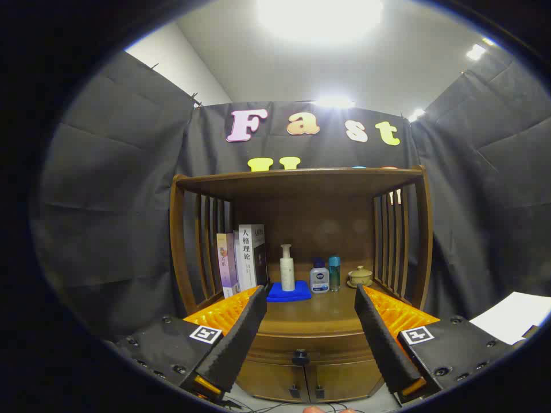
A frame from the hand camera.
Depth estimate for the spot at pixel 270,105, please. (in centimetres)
136.0 centimetres

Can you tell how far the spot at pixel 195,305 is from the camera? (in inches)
14.9 inches

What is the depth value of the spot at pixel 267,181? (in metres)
0.406 metres

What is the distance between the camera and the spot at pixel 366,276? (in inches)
20.0 inches

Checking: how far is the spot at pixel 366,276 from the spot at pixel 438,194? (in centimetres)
92.2 centimetres

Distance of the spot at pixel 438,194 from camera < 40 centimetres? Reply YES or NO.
NO

